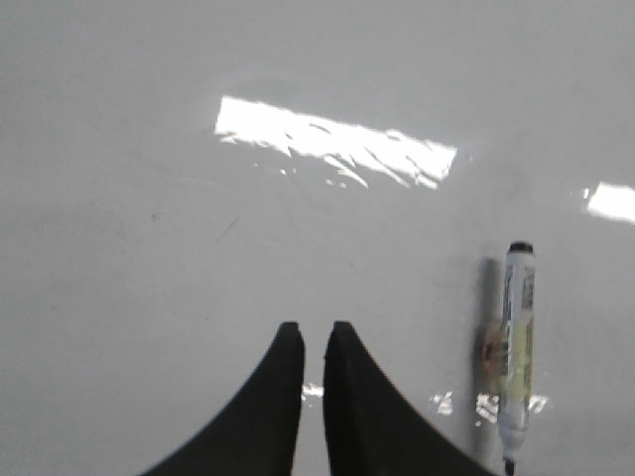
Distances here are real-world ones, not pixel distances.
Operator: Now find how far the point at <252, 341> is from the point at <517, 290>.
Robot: 154 millimeters
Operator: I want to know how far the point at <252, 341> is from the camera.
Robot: 249 millimeters
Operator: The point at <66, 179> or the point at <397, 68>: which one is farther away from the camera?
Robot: the point at <397, 68>
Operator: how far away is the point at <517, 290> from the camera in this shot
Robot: 284 millimeters
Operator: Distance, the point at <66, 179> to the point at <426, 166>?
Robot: 200 millimeters
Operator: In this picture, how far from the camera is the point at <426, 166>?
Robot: 305 millimeters
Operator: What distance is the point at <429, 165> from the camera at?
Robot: 306 millimeters
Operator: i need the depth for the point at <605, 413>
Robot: 318 millimeters
